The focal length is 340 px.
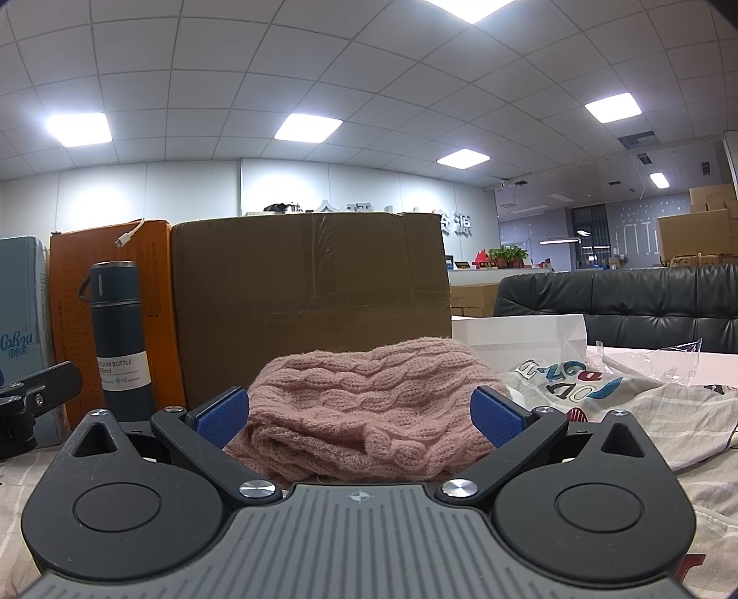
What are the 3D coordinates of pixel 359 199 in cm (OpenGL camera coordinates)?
(0.6, 144.4, -458.0)

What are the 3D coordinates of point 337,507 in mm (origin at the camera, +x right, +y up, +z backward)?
(-4, -35, -52)

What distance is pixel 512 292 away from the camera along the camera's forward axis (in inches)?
73.80

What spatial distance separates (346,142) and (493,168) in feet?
8.126

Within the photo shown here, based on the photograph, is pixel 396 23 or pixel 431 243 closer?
pixel 431 243

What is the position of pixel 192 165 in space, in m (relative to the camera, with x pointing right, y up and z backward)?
(-1.978, 1.648, -3.499)

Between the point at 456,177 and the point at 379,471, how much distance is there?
5739 millimetres

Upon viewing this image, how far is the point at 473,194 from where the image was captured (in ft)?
18.571

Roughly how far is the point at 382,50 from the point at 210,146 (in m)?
2.222

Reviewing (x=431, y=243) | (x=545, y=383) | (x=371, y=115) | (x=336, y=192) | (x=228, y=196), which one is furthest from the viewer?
(x=336, y=192)

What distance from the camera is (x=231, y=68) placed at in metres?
2.031

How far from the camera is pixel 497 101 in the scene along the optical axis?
108.91 inches

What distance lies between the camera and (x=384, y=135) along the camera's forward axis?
144.23 inches

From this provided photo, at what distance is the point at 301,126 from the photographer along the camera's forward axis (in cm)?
324.8

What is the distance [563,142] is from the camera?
11.657 ft

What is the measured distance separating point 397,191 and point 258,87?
2.889 meters

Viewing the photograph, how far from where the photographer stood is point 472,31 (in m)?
1.750

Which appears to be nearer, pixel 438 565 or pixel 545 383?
pixel 438 565

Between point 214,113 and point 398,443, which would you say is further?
point 214,113

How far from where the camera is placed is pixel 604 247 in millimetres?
5253

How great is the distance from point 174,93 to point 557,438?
10.359 ft

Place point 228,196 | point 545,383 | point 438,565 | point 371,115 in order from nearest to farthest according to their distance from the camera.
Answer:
point 438,565 < point 545,383 < point 371,115 < point 228,196

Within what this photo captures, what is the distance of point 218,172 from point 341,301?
12.791ft
